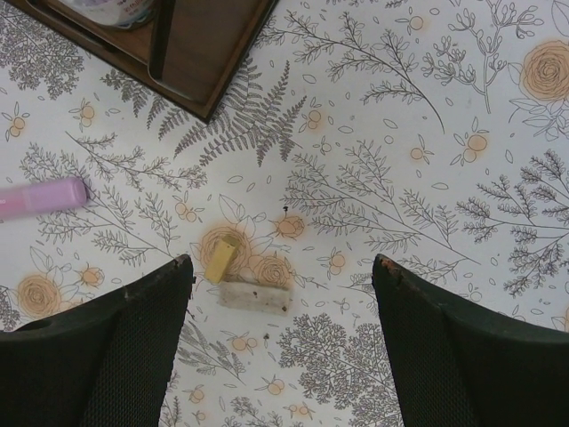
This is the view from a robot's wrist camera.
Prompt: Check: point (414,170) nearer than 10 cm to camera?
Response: no

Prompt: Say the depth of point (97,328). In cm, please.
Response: 7.5 cm

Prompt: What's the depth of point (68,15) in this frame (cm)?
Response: 17.9 cm

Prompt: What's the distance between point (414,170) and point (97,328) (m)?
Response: 0.232 m

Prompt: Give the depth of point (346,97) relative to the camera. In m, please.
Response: 0.252 m

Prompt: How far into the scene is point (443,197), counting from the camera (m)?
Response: 0.254 m

